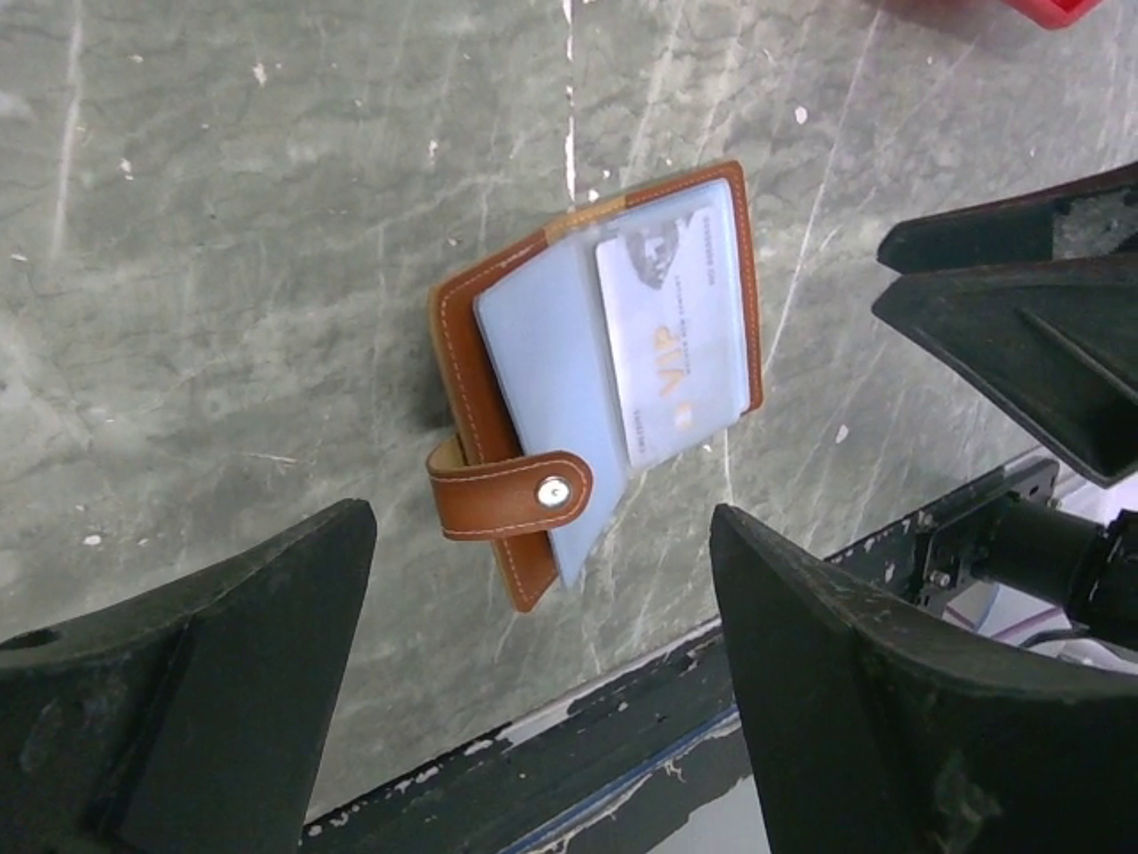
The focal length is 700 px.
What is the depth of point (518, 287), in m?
0.19
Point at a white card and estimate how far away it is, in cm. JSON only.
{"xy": [669, 289], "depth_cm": 24.9}
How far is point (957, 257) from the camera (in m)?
0.22
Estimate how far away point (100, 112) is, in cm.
15.0
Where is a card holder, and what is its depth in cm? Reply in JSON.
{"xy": [500, 497], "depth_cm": 17.7}
